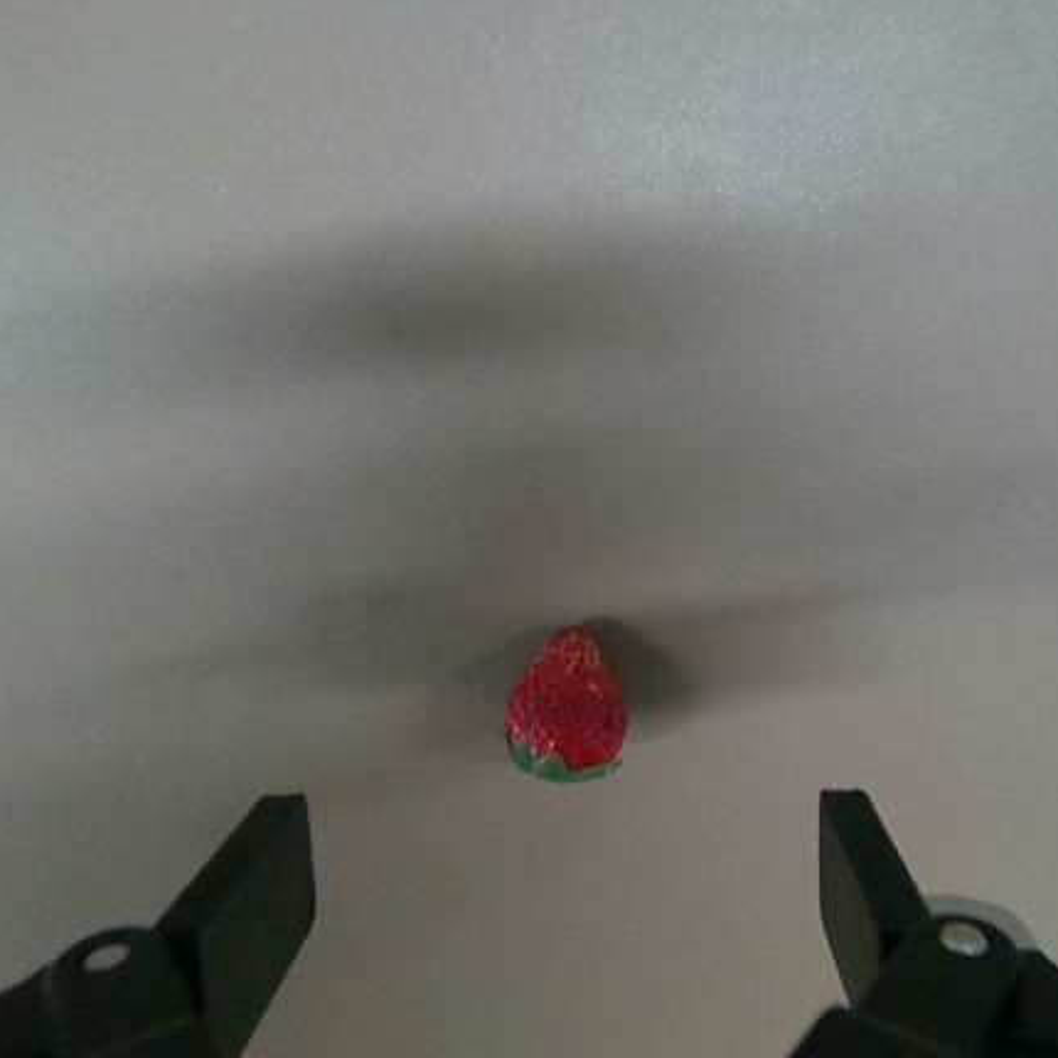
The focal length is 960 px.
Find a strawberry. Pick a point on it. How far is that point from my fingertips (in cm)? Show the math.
Where the fingertips would meet: at (566, 818), depth ≈ 16.4 cm
Strawberry: at (564, 702), depth ≈ 23.7 cm
Ahead = object depth − fingertip depth = 23.7 − 16.4 = 7.3 cm
Right of the fingertips ≈ -0.5 cm
Down from the fingertips ≈ -0.2 cm
Straight-line distance = √(ahead² + right² + down²) = √(7.3² + (-0.5)² + (-0.2)²) = 7.3 cm
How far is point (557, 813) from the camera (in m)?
0.270
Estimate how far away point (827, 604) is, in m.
0.253
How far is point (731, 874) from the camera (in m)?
0.275
